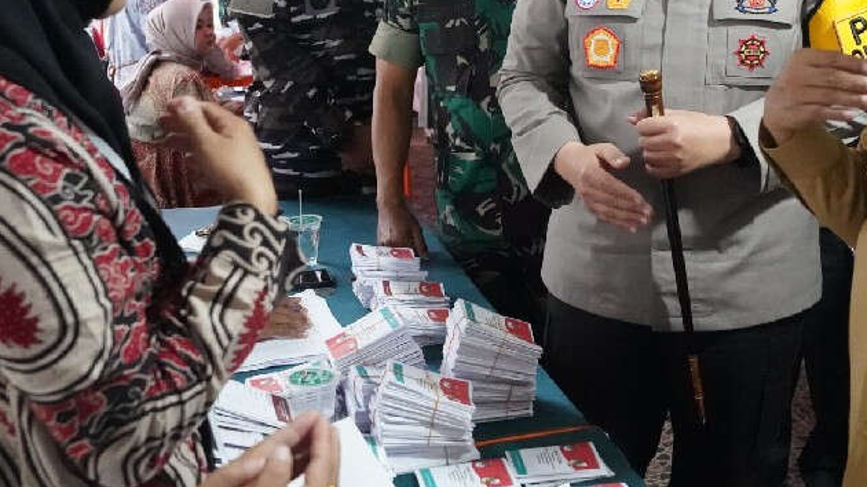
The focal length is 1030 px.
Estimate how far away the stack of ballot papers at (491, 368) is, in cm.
178.5
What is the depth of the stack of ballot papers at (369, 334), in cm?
192.1
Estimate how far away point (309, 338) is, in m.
2.02
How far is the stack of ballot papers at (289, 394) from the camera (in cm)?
178.1
